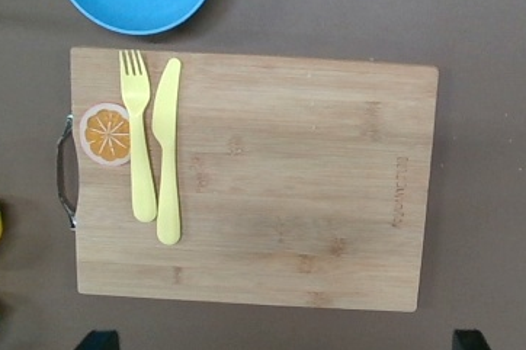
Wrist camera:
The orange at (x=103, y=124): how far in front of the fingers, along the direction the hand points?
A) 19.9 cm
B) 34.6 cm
B
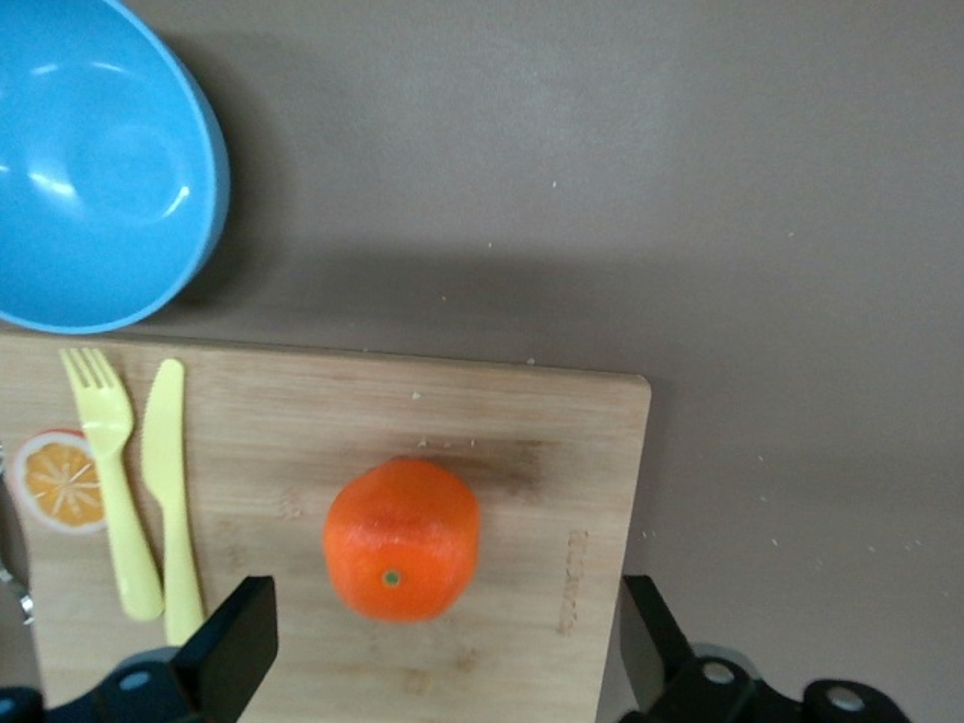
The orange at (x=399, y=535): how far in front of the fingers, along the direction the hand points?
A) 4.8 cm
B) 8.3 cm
B
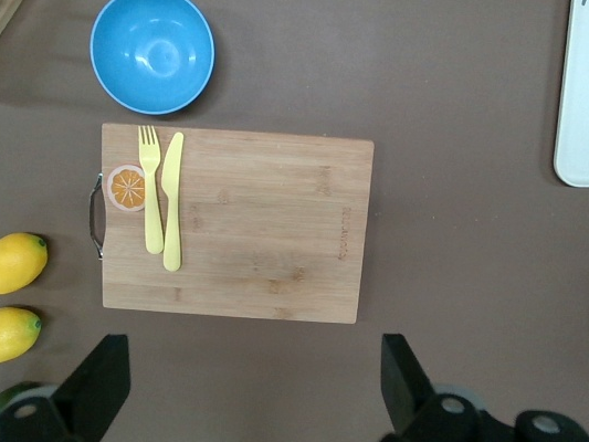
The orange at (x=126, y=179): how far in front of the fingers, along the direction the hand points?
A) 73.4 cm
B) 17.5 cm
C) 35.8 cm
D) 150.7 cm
C
